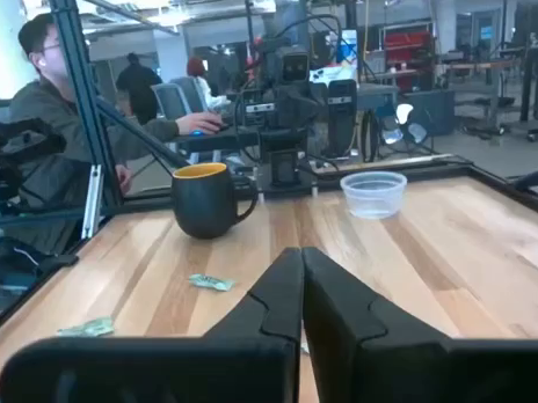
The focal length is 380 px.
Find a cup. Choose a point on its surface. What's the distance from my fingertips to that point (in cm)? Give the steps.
Where the fingertips would meet: pixel (301, 261), depth ≈ 10.9 cm
Cup: pixel (202, 187), depth ≈ 57.7 cm
Ahead = object depth - fingertip depth = 57.7 - 10.9 = 46.8 cm
Right of the fingertips ≈ -10.6 cm
Down from the fingertips ≈ -3.3 cm
Straight-line distance = √(ahead² + right² + down²) = √(46.8² + (-10.6)² + (-3.3)²) = 48.1 cm
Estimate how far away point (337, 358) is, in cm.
7.0
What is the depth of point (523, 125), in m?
3.745
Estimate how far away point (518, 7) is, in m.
3.567
